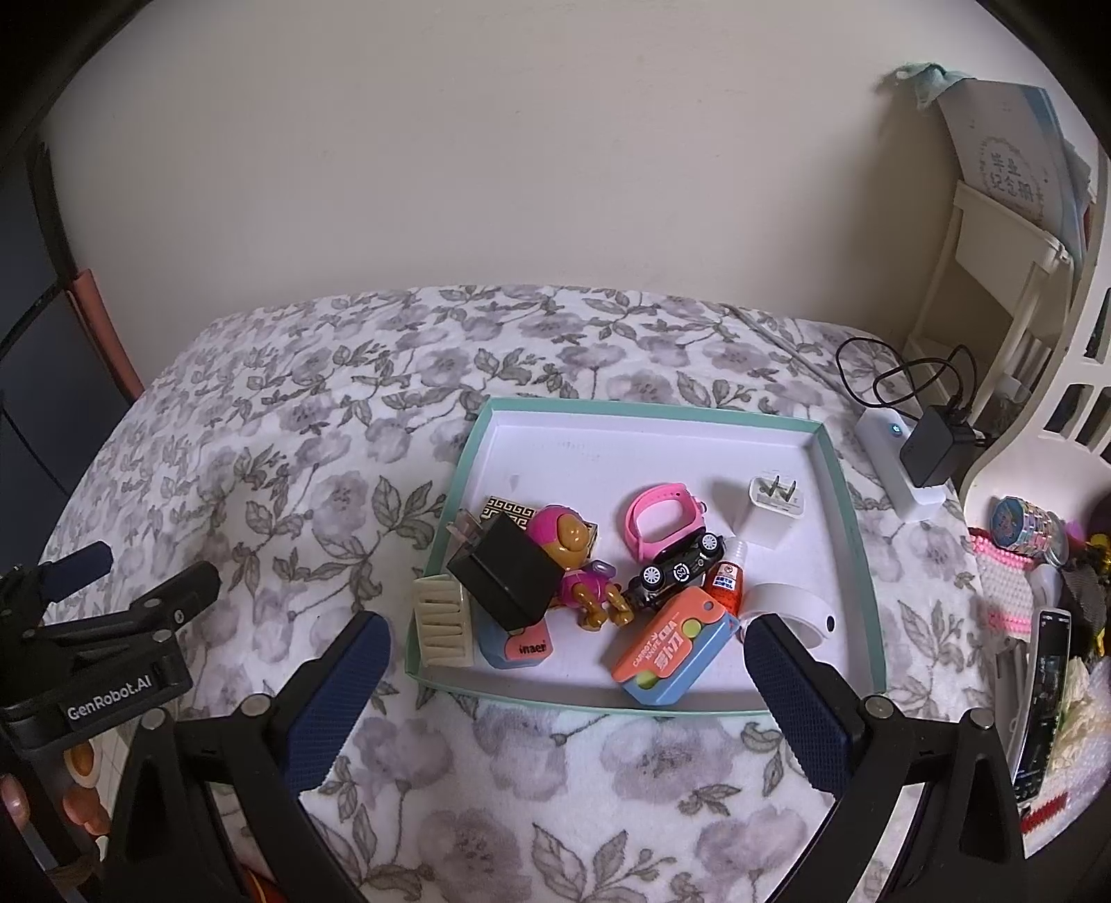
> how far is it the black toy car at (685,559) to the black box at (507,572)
The distance is about 10.7 cm.
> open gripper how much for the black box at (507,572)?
Approximately 5.0 cm.
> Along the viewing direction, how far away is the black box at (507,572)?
20.9 cm from the camera.
